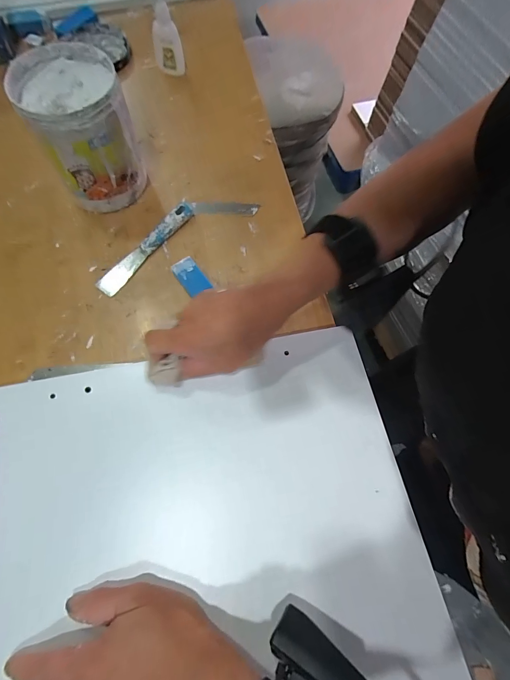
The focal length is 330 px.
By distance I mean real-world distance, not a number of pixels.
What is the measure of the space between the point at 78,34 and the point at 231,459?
643 millimetres

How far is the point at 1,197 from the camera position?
0.380 meters

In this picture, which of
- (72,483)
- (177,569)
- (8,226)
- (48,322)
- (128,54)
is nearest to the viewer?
(177,569)

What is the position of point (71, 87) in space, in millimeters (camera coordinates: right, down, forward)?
(-176, -242, 306)

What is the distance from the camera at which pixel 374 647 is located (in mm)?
246

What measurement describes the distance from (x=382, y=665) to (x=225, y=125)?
0.585 m

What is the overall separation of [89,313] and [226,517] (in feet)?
0.795

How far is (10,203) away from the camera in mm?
379

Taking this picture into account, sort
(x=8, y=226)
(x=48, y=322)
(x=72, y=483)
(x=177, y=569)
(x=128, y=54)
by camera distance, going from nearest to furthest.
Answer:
(x=177, y=569) < (x=72, y=483) < (x=48, y=322) < (x=8, y=226) < (x=128, y=54)

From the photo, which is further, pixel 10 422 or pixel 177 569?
pixel 10 422

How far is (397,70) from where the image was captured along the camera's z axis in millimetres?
1167

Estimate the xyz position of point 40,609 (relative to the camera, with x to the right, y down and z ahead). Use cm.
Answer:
(-16.4, 20.5, 24.0)

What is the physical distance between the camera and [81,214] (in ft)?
1.254

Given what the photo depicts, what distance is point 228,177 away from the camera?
414mm

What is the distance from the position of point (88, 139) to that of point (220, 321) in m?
0.217

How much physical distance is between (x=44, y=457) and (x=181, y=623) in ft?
0.578

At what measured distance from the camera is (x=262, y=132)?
445 millimetres

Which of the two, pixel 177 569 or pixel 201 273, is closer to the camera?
pixel 177 569

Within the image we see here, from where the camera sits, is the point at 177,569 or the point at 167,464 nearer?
the point at 177,569

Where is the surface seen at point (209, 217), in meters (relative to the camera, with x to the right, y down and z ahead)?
(-0.055, -0.146, 0.388)

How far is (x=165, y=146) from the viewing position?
1.401ft

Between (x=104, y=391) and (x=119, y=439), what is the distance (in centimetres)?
4.7

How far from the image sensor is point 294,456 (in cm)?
29.7
